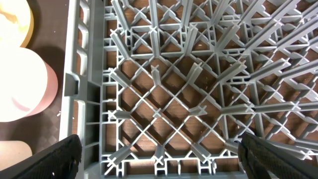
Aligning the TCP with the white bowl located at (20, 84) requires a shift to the left.
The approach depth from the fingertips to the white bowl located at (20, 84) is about 7.7 inches.
